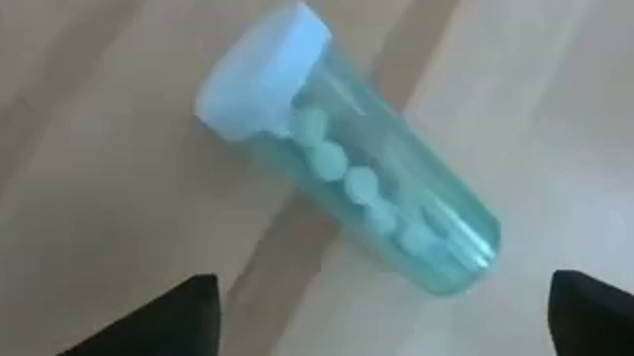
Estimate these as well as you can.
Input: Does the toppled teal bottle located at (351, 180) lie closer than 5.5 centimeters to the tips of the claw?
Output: yep
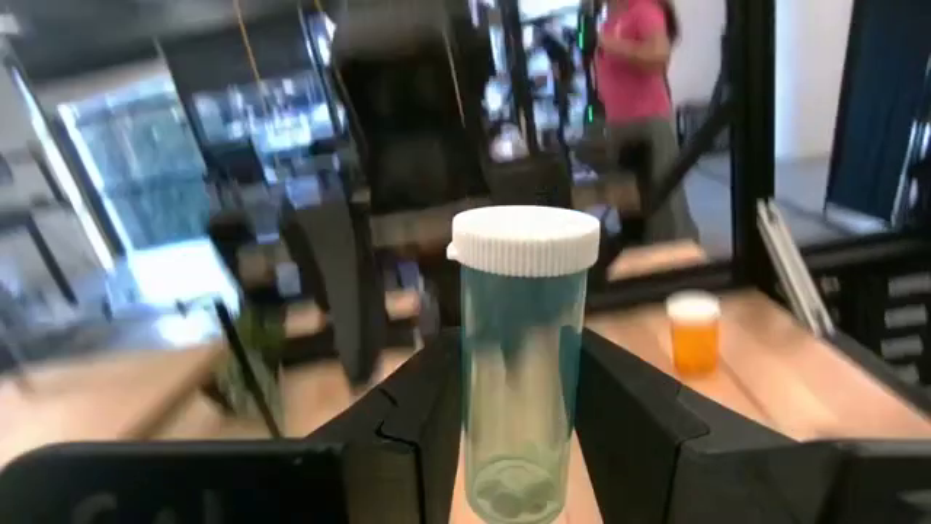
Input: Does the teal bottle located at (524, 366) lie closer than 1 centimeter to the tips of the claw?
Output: nope
